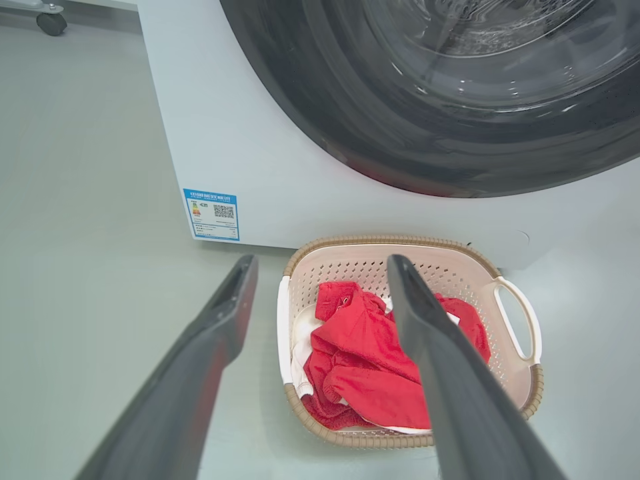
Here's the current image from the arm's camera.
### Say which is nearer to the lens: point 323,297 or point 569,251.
point 323,297

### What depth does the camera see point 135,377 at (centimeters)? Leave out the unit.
42.0

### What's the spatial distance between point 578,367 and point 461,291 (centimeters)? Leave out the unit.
30.8

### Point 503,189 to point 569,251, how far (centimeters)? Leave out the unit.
51.4

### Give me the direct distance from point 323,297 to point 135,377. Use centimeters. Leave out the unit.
27.3

